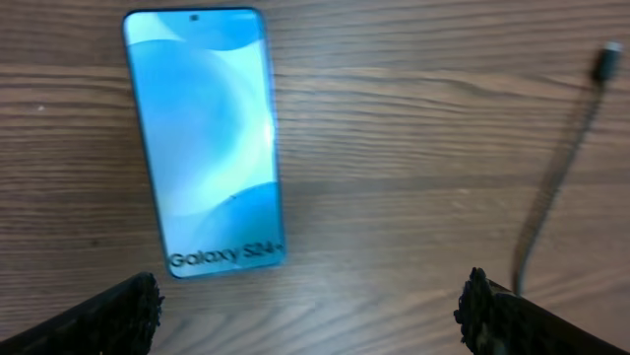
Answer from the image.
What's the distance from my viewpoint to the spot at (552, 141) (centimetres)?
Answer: 24.3 cm
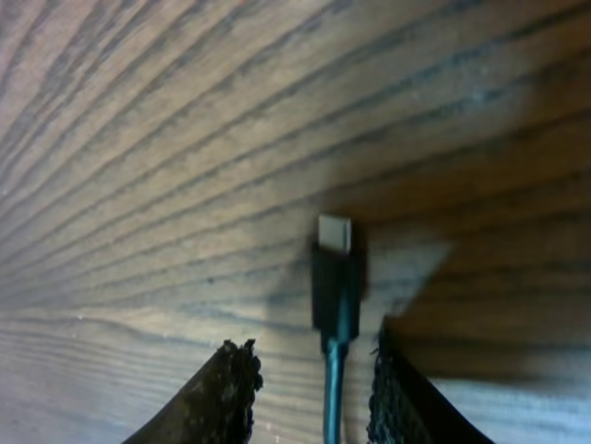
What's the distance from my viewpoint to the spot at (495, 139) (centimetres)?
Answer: 6.4 cm
